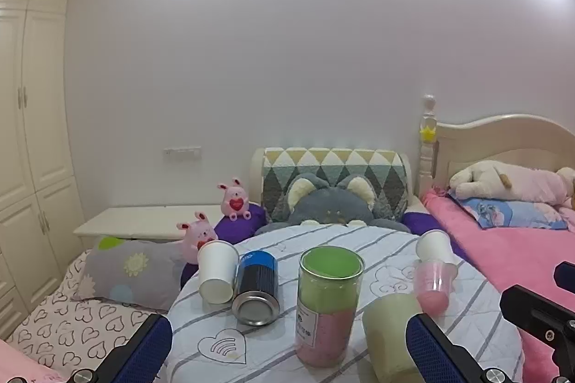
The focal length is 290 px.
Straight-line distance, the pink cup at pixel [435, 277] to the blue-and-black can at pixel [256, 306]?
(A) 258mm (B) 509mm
(A)

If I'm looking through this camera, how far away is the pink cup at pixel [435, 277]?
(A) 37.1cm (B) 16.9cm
(A)

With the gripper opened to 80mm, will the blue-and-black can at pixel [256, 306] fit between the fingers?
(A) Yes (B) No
(A)

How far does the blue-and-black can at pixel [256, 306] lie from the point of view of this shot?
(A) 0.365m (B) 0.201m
(A)

